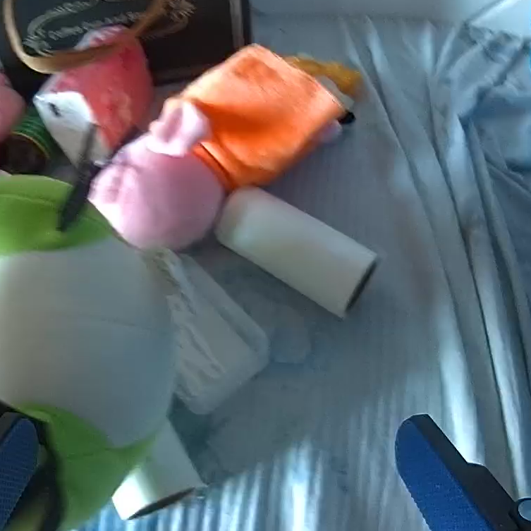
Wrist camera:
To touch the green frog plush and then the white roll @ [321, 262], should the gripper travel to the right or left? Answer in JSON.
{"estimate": "right"}

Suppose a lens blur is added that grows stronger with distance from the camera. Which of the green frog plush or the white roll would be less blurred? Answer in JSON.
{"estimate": "the green frog plush"}

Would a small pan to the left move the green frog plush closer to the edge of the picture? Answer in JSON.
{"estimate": "no"}

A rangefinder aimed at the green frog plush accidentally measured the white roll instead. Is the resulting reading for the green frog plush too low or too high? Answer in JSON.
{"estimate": "too high"}

